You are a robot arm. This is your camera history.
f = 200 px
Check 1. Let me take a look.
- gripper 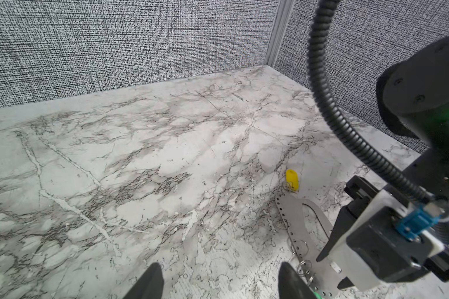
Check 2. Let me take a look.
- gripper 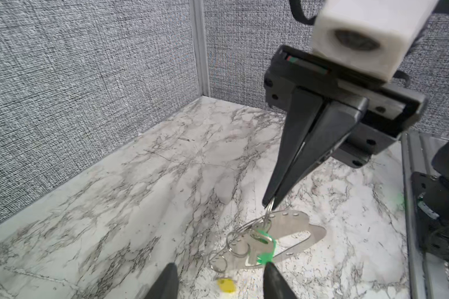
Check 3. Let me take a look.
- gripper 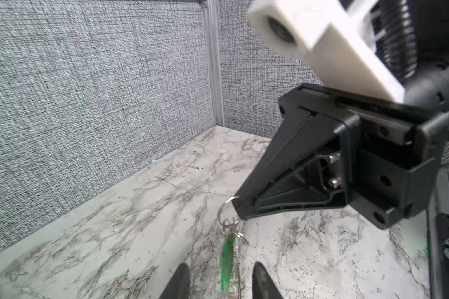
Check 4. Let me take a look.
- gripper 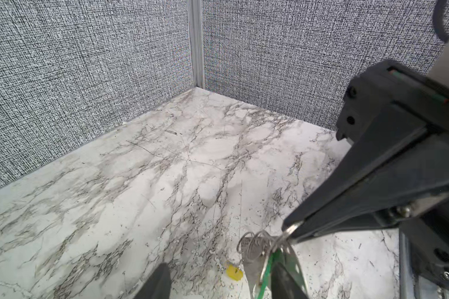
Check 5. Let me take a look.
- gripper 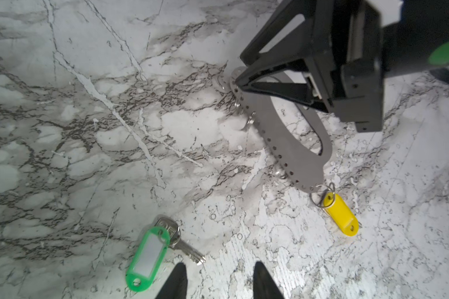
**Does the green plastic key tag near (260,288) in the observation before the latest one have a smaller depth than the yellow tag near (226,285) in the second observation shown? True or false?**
true

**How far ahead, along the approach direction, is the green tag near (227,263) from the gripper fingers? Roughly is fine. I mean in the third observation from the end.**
~4 cm

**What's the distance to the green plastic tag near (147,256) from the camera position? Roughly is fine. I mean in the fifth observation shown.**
~16 cm

